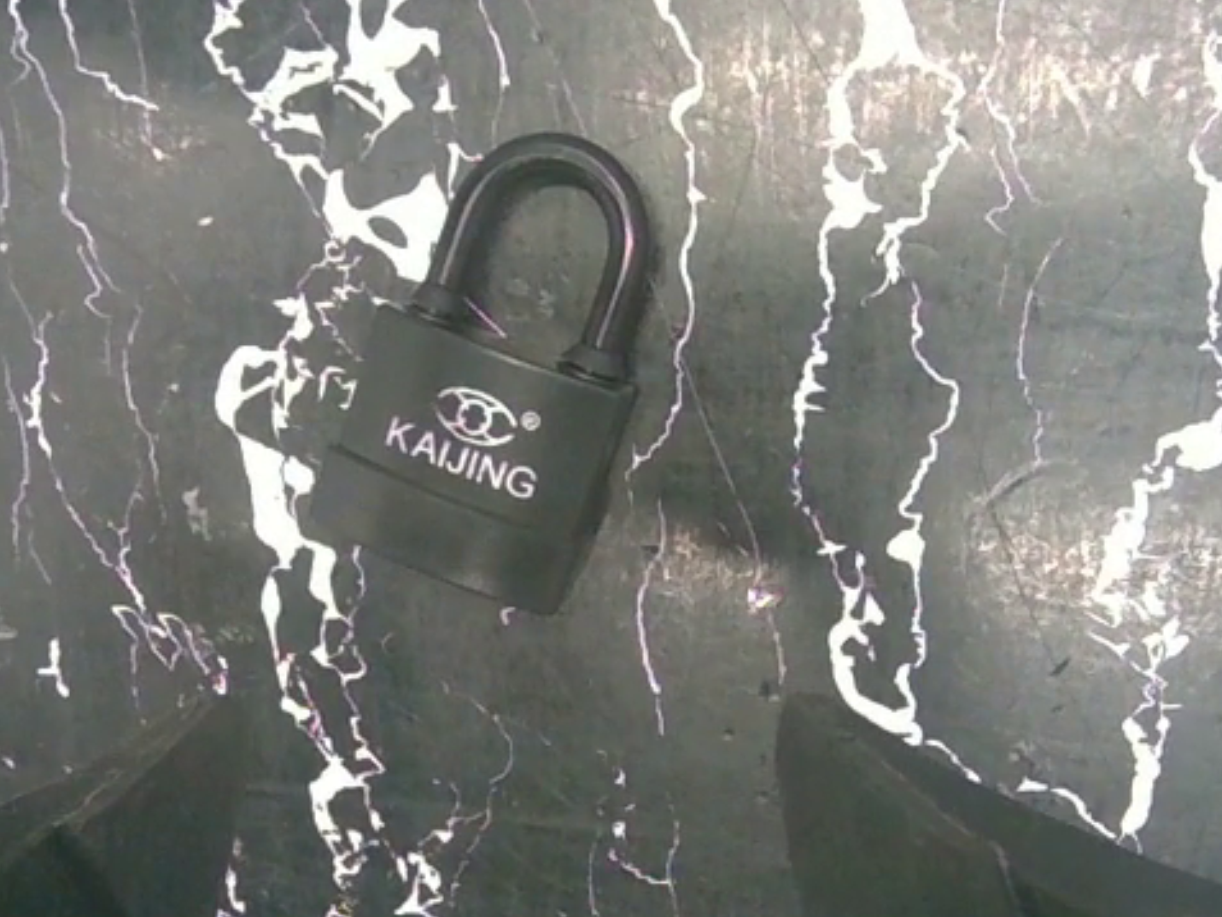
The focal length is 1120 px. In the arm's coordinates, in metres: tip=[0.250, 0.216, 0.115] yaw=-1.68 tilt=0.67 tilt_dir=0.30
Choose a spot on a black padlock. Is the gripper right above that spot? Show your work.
Black padlock: at (464, 470)
Where the gripper would land: (619, 540)
Offset right in the image ≈ -0.025 m
Offset up in the image ≈ 0.018 m
Image right, in the arm's axes = (cos(yaw), sin(yaw)) = (cos(-1.68), sin(-1.68)) = (-0.109, -0.994)
Image up, in the arm's axes = (-sin(yaw), cos(yaw)) = (0.994, -0.109)
Move = offset right · image right + offset up · image up = -0.025 · (-0.109, -0.994) + 0.018 · (0.994, -0.109) = (0.021, 0.023) m
Goal = tip + move = (0.250, 0.216) + (0.021, 0.023) = (0.271, 0.239) m
Length of the move = √(0.021² + 0.023²) = 0.031 m
Lined up (within 0.02 m)? 0.031 ≥ 0.02, so no
